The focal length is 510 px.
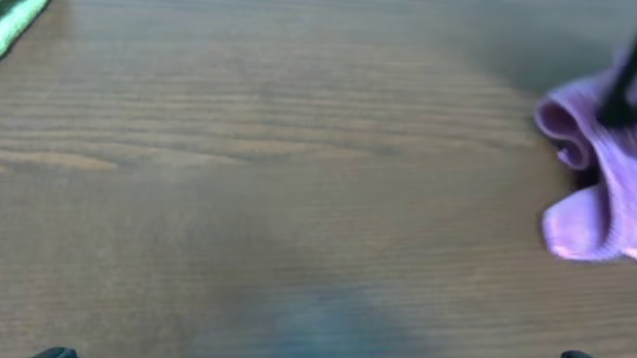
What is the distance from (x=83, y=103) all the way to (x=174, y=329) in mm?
187

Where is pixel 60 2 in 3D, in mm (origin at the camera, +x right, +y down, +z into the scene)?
(-221, -151, 435)

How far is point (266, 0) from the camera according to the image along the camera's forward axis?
1.543ft

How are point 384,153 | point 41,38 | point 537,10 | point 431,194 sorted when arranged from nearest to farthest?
point 431,194 < point 384,153 < point 41,38 < point 537,10

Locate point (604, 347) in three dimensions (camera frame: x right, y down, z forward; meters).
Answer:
(0.143, 0.084, 0.250)

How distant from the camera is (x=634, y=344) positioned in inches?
9.97

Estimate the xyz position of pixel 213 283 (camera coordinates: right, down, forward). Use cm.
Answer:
(-5.3, 5.3, 25.4)

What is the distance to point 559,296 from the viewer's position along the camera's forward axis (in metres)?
0.270

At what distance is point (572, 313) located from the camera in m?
0.263

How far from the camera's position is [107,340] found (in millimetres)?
227

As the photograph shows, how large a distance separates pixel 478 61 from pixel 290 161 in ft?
0.674

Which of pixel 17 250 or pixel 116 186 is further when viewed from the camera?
pixel 116 186

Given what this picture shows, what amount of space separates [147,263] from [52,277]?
4.6 cm

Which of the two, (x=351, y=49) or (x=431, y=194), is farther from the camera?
(x=351, y=49)

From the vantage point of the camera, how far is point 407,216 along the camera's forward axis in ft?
0.984

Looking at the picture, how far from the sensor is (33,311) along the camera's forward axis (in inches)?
9.17

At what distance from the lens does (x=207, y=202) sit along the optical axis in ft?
0.956

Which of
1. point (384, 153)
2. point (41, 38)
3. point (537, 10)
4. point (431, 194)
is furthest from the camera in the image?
point (537, 10)

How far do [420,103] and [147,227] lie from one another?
0.706 ft

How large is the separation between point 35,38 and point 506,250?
0.374m

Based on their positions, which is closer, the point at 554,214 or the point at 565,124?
the point at 554,214

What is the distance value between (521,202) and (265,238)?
162mm

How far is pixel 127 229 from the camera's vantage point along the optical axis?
273 millimetres
